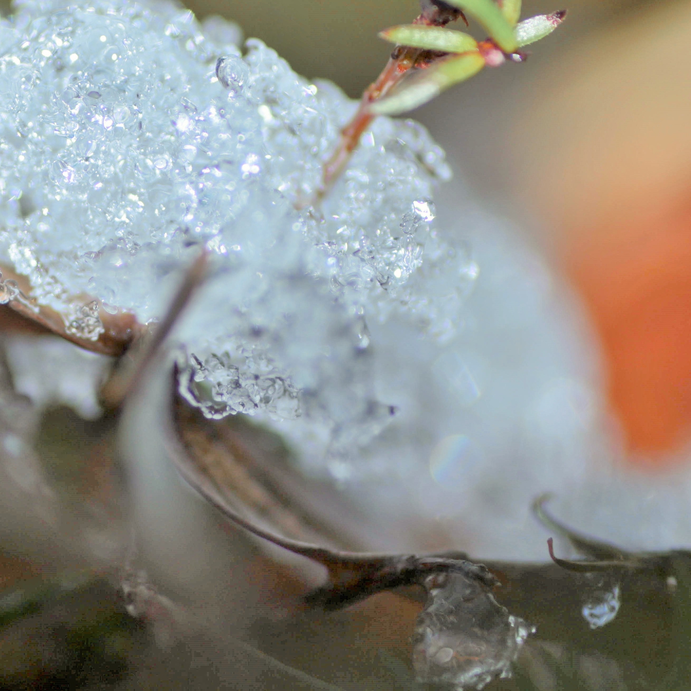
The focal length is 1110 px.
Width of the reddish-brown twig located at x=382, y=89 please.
approx. 1 mm

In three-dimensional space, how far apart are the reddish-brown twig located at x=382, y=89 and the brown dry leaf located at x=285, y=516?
approx. 28 mm

